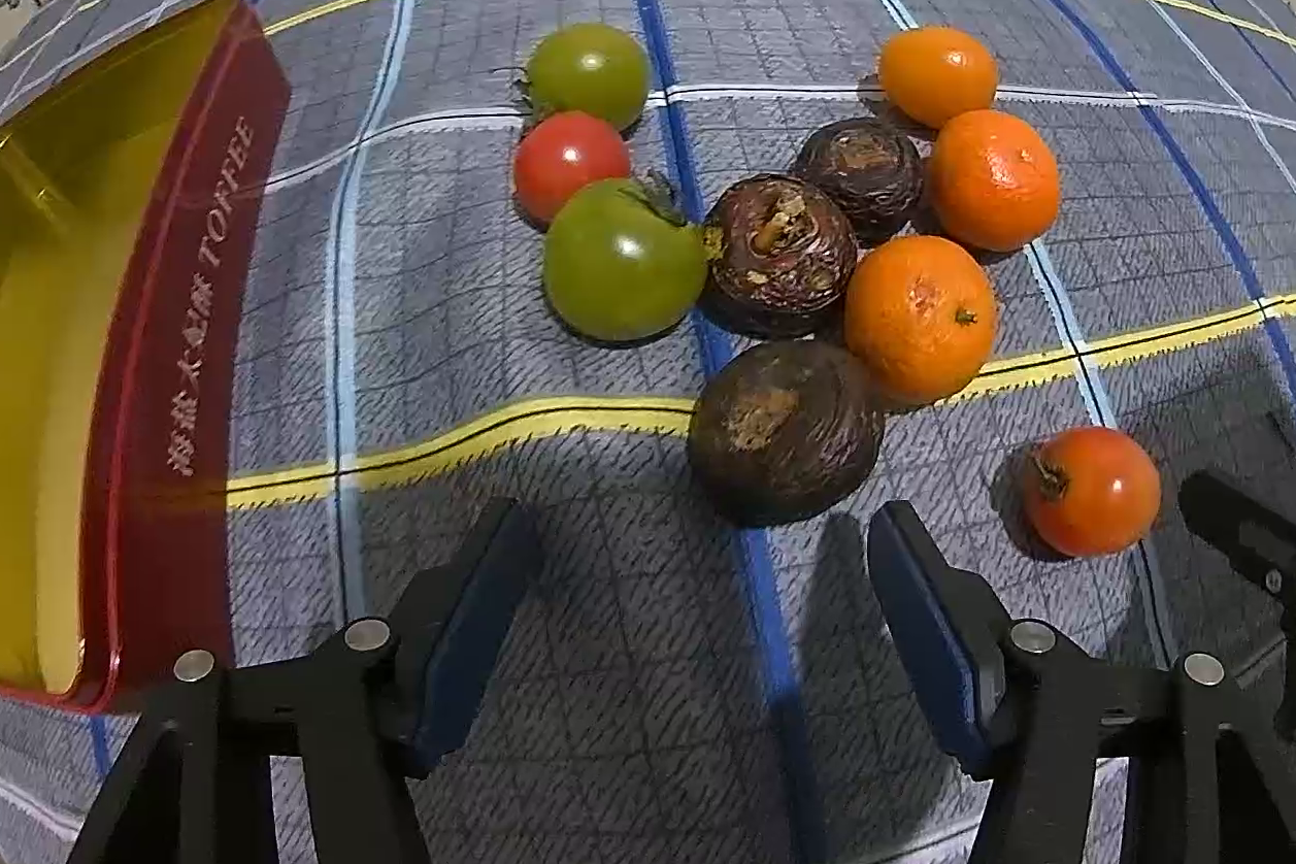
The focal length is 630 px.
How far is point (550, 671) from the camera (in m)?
0.116
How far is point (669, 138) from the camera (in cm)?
18.6
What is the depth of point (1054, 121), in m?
0.203
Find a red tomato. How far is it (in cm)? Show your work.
Position in the image: (571, 148)
Edge pixels: (514, 190), (616, 130)
Apparent span = √((616 - 514)² + (190 - 130)²) = 118 px
Actual span ≈ 3.0 cm
Distance from the camera = focal length × actual span / apparent span = 630 × 3.0 / 118 = 16.0 cm
